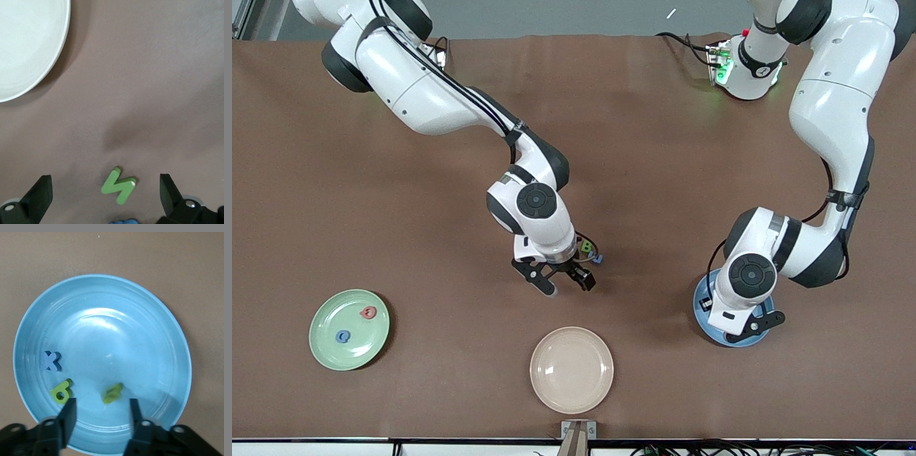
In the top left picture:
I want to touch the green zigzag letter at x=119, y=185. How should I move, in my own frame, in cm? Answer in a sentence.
It's 1.3 centimeters to the right, 2.5 centimeters down and 3.3 centimeters forward.
